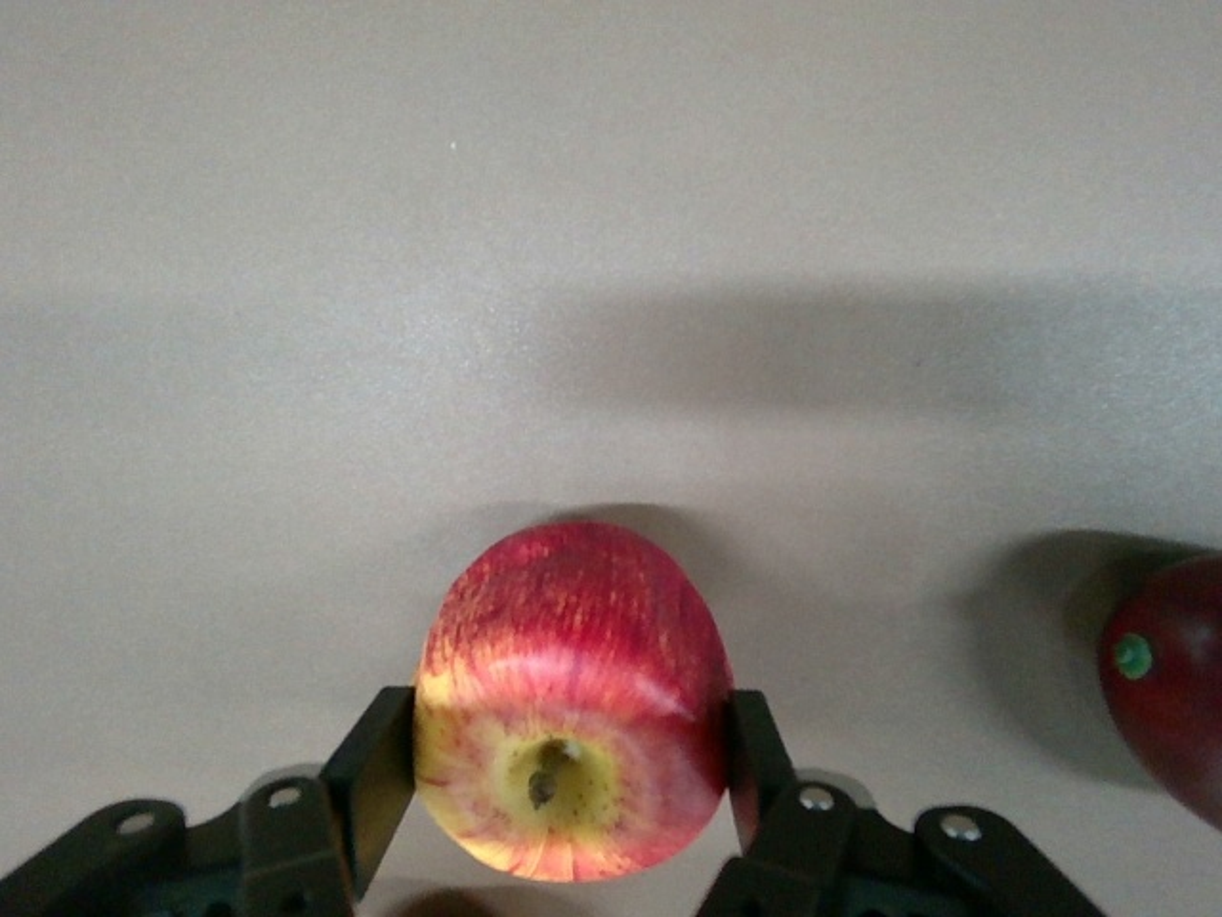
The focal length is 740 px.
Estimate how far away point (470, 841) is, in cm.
14.6
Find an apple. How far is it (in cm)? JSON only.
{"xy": [575, 682], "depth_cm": 13.6}
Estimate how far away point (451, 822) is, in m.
0.146
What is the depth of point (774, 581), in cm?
19.5
